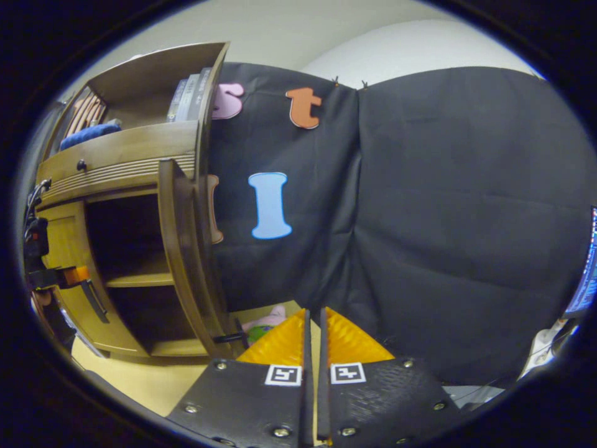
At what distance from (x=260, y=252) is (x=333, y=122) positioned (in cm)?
78.6

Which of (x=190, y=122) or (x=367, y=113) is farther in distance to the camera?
(x=367, y=113)

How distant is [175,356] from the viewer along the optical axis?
45.0 cm

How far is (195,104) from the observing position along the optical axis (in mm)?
383

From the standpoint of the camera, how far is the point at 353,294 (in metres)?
1.04

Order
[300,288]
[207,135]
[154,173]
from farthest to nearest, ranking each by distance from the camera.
[300,288], [207,135], [154,173]

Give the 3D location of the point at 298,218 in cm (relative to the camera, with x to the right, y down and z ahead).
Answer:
(-0.1, -2.6, 85.9)

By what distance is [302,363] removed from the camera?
0.07m

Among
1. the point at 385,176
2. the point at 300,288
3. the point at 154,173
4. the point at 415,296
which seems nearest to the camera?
the point at 154,173

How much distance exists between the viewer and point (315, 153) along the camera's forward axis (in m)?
0.86

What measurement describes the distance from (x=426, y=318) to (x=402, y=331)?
6.92 inches

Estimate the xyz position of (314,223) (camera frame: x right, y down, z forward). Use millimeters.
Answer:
(71, -5, 887)

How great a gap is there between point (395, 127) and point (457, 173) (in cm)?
37.2

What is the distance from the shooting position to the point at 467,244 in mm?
497

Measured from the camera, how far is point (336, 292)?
1.02 metres

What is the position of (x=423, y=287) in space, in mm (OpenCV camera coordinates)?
(504, 289, 649)

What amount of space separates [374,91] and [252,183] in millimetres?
830

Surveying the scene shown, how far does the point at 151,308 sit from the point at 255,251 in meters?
0.53

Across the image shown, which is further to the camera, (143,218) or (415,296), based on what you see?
(415,296)

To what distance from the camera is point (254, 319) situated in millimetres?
729

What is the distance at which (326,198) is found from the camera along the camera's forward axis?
886 millimetres

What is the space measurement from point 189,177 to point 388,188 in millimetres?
761
